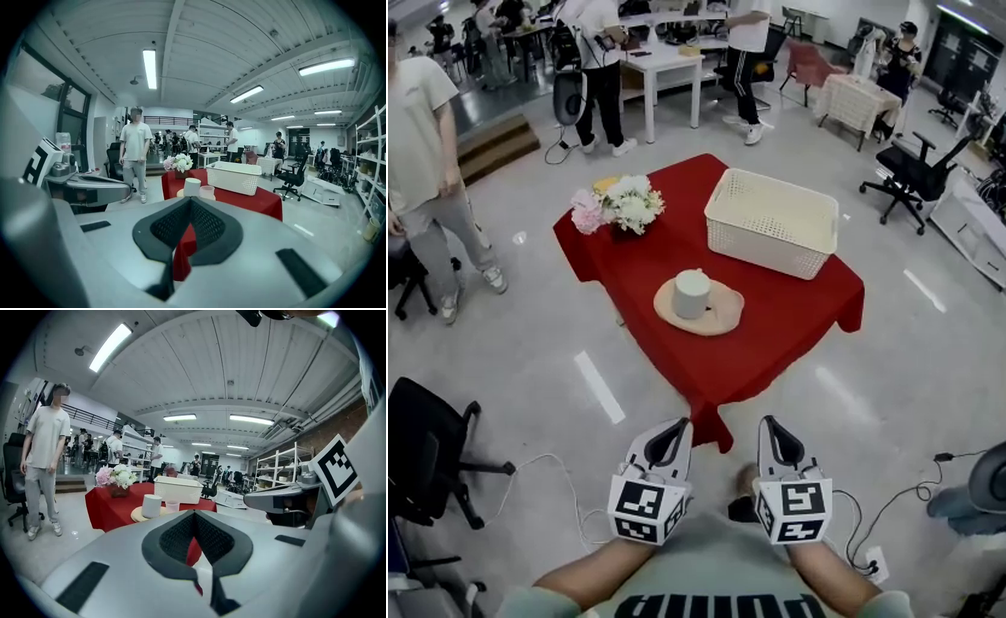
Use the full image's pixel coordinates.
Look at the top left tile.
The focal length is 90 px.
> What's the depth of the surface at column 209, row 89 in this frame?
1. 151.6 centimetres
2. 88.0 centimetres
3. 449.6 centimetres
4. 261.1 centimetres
4
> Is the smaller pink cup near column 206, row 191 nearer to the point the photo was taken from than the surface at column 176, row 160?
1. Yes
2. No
1
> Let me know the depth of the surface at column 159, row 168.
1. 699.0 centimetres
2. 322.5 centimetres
2
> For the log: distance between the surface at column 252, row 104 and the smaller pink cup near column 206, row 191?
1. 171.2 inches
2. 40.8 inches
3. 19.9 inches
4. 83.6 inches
1
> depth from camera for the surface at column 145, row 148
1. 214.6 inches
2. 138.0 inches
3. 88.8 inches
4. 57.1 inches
4
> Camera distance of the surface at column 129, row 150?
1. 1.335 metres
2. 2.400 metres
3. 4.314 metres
1
